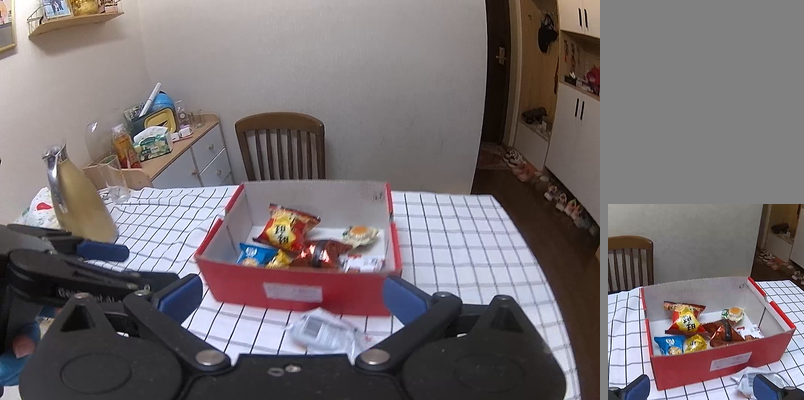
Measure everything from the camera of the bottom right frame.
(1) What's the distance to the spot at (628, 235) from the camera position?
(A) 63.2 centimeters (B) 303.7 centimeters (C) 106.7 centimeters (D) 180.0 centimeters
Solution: C
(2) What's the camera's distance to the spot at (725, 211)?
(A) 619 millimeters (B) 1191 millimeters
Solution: B
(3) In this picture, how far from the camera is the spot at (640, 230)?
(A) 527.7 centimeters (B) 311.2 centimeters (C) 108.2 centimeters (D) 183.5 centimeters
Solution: C
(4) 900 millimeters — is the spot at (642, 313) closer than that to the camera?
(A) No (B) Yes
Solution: B
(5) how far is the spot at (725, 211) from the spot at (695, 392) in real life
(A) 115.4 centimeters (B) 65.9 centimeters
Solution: A
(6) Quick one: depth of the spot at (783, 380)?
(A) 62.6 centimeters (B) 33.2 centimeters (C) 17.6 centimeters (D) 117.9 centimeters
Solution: B
